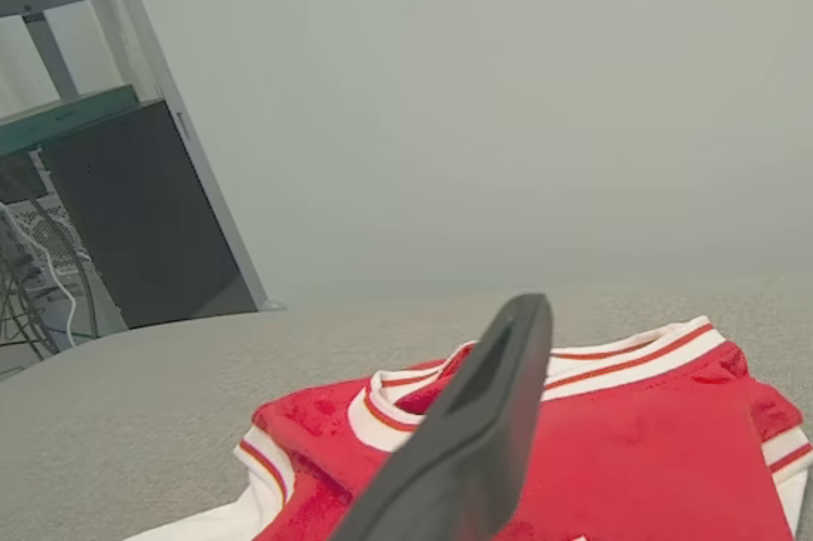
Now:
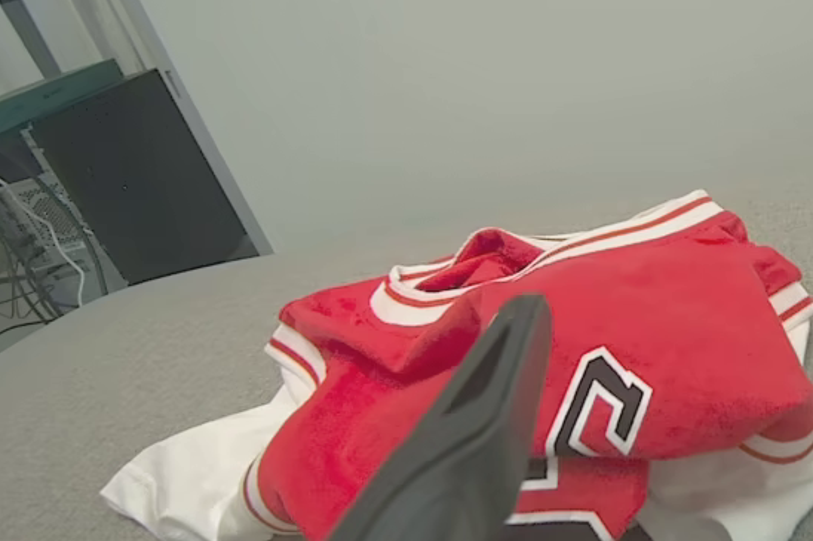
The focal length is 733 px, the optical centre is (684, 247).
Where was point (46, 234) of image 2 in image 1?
[42, 257]
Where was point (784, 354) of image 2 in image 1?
[777, 536]
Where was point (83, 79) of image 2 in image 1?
[98, 103]
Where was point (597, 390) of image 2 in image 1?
out of view
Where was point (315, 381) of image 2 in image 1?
[282, 495]
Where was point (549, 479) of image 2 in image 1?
out of view
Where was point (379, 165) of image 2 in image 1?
[381, 220]
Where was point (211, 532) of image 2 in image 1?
out of view
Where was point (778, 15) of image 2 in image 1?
[792, 103]
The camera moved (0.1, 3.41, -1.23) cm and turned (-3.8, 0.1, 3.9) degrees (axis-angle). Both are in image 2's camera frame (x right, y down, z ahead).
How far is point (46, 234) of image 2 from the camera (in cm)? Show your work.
Match in image 1: (42, 257)
Lens distortion: too large to triangulate
Depth ≈ 131.9 cm
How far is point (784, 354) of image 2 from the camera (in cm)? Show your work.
Match in image 1: (777, 536)
Lens distortion: small
Without the rotation = (777, 536) rotated by (3.8, -0.1, -3.9) degrees = (791, 474)
Parallax in y = 474 - 354 = 120 px
Pixels from centre = 474 - 247 = 227 px
Depth = (focal length × move down - pixels from centre × move ahead) / parallax = (733 × 3.41 - 227 × (-1.23)) / 120 = (2499.53 - (-279.21)) / 120 = 2778.74 / 120 = 23.2 cm
